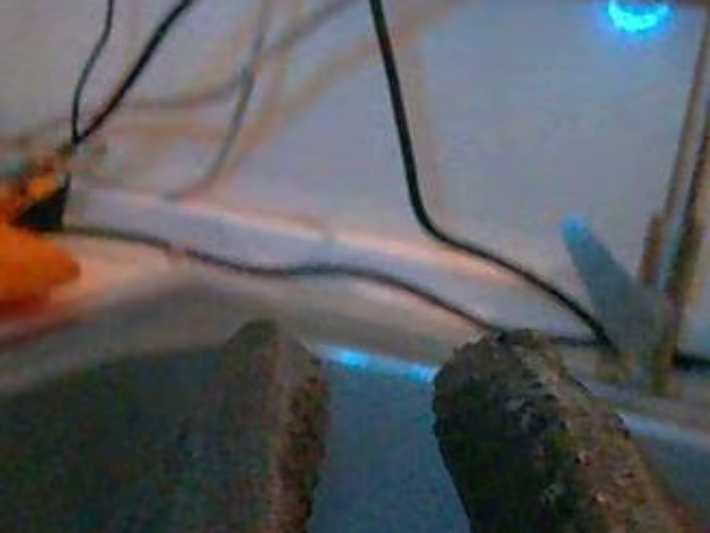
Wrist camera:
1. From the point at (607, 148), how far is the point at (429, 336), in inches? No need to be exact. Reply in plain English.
I'd say 6 in.
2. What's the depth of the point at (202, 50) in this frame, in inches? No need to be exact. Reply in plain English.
22 in from the camera.
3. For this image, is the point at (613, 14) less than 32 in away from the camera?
Yep
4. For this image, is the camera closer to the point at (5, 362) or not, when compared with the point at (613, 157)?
Yep
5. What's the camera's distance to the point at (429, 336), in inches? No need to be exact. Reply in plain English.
Depth: 19 in.
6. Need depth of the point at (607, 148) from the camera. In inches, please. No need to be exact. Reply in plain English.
Estimated at 19 in.
